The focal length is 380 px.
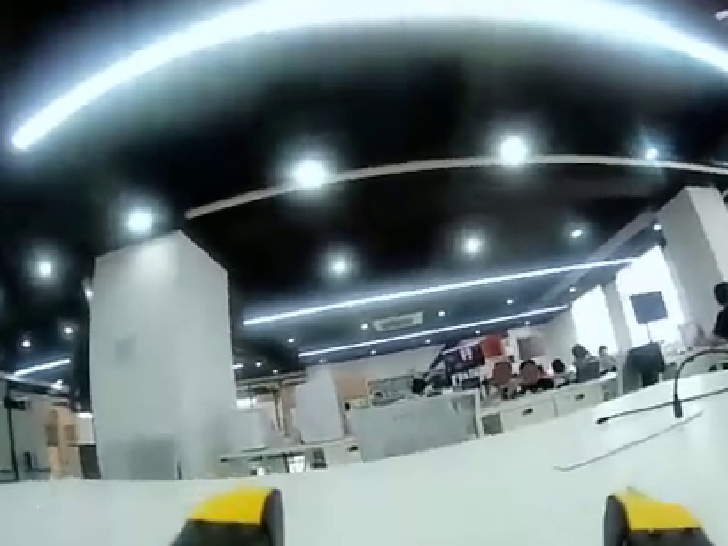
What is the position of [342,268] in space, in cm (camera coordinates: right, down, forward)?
(-28.0, -6.0, 492.2)

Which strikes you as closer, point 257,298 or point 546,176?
point 546,176

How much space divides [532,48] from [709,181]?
3.564 meters

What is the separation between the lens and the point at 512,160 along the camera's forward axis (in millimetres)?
2919

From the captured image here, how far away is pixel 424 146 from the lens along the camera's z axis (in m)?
3.108

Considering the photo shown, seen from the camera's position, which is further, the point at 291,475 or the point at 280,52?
the point at 280,52

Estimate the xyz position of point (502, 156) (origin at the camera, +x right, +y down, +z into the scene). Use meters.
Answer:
(1.117, -1.003, 2.888)

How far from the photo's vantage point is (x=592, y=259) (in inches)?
215.79

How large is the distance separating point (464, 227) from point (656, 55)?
3.023 metres

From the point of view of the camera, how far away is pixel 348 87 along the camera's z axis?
8.014 feet

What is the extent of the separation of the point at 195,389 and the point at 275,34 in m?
2.527

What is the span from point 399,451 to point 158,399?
82.98 inches

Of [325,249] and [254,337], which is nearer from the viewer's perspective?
[325,249]

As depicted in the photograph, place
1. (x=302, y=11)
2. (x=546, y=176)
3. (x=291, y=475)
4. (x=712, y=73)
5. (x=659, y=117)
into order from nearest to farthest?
(x=291, y=475) < (x=302, y=11) < (x=712, y=73) < (x=659, y=117) < (x=546, y=176)

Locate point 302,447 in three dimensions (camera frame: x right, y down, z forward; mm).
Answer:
(-439, 1104, 2217)

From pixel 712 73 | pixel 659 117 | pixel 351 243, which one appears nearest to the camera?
pixel 712 73

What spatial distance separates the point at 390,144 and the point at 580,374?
2.721 m

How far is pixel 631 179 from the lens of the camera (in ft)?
11.664

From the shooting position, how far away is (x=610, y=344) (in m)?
5.390

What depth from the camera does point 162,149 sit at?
2604 millimetres

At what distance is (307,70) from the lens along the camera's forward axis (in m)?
2.250

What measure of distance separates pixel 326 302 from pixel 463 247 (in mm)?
2140

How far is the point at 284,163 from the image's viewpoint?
3.092 m
